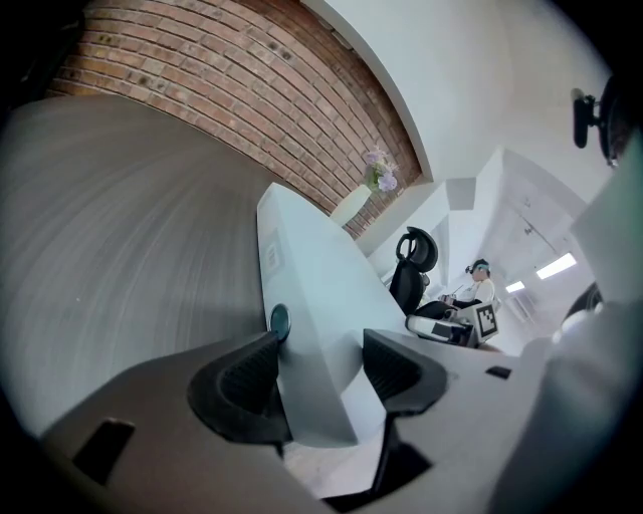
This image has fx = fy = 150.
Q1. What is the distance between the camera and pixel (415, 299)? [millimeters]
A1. That's 463mm.

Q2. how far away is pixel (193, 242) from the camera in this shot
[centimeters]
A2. Estimated at 13.0cm.

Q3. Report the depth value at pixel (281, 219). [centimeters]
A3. I'd estimate 14.0cm.

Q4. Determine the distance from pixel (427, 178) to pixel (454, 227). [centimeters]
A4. It's about 90.6cm.

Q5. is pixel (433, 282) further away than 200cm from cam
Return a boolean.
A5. true

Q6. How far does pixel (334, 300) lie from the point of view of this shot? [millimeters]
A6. 115mm from the camera.

